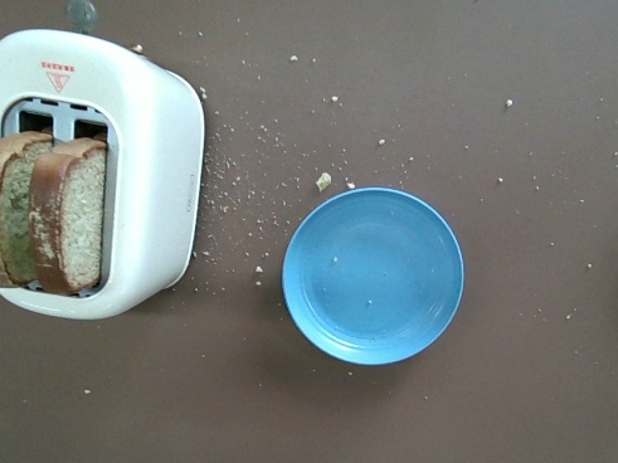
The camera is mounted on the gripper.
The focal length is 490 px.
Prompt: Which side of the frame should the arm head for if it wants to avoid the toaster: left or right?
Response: Right

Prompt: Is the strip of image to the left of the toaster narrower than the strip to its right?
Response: Yes

